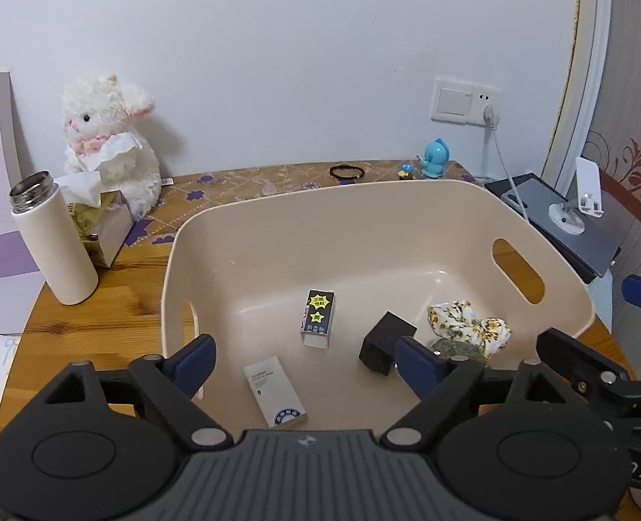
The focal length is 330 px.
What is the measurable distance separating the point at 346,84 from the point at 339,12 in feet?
0.436

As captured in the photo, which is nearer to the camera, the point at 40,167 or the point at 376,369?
the point at 376,369

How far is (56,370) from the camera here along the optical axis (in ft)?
0.829

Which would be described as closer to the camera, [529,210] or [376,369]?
[376,369]

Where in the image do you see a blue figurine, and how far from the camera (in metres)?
[436,158], 0.557 metres

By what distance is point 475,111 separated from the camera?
1.933ft

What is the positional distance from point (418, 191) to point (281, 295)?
6.86 inches

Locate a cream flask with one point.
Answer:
(55, 246)

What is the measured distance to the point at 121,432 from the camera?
53 mm

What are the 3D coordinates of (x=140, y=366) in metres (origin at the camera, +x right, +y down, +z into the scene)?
(-0.055, 0.032, 0.087)

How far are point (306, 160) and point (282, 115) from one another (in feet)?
0.335

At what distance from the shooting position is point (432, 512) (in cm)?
3.9

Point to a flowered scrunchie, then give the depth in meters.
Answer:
(469, 323), 0.297 meters

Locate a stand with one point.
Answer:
(569, 223)

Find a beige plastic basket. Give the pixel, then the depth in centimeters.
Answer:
[395,201], 31.5 centimeters

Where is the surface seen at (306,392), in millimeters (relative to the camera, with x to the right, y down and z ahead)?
(-12, 115, 271)

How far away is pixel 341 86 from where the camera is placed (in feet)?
1.707

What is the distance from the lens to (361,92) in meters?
0.534

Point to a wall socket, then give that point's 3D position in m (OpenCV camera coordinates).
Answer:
(464, 105), at (0.298, -0.315, 0.579)

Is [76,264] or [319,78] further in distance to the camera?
[319,78]

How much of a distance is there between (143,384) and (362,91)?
1.903 feet

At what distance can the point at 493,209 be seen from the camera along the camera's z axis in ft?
0.991

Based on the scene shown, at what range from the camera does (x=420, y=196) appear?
0.319 m
